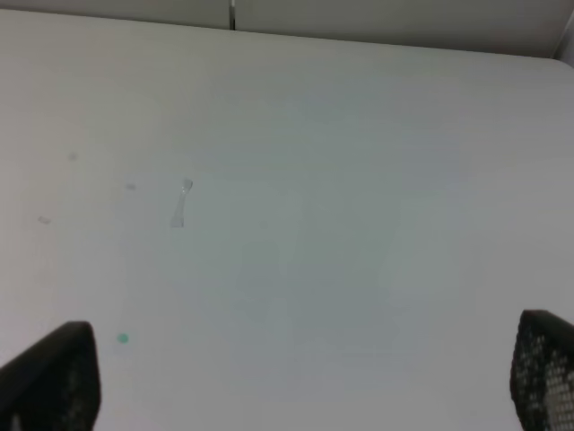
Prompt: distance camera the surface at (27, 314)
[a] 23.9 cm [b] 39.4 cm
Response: [b] 39.4 cm

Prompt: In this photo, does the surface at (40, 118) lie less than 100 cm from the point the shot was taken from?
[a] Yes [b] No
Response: [a] Yes

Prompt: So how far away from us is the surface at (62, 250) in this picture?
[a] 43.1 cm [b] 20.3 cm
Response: [a] 43.1 cm

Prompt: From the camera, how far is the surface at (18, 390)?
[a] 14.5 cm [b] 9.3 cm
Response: [b] 9.3 cm

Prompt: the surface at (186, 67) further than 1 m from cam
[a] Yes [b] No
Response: [b] No

